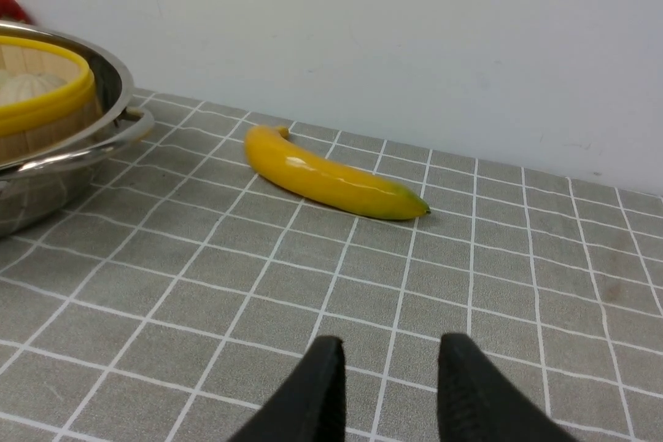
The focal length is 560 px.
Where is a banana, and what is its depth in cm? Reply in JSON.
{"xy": [331, 183], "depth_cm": 46.1}
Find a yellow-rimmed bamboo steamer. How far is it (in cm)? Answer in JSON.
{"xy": [15, 129], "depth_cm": 34.1}
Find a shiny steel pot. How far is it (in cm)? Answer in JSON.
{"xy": [20, 189], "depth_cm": 34.8}
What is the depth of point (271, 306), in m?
0.37
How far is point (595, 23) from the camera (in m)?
0.51
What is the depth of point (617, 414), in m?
0.33
